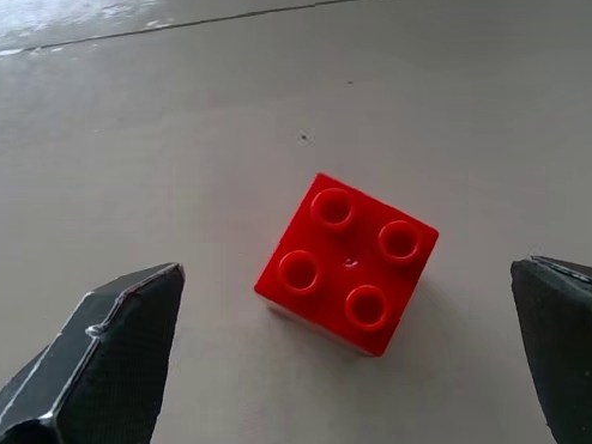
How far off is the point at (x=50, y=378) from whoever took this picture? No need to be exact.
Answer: ~6cm
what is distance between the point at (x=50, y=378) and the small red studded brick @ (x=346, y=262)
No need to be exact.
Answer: ~6cm
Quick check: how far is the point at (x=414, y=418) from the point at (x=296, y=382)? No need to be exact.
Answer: ~3cm
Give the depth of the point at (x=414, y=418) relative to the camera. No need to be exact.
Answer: ~12cm
